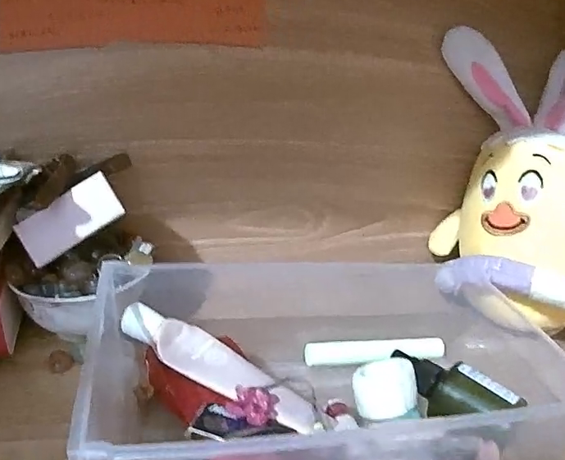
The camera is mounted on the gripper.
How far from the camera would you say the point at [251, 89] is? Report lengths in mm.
The depth is 407 mm.

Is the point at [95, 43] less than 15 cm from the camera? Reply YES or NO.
NO.

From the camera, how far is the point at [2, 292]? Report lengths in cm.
29.9 cm, roughly.

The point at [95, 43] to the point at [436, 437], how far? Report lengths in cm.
Approximately 35.0 cm.

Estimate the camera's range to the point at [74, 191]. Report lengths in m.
Roughly 0.319 m from the viewpoint.

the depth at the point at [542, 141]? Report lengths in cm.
That's 39.1 cm.

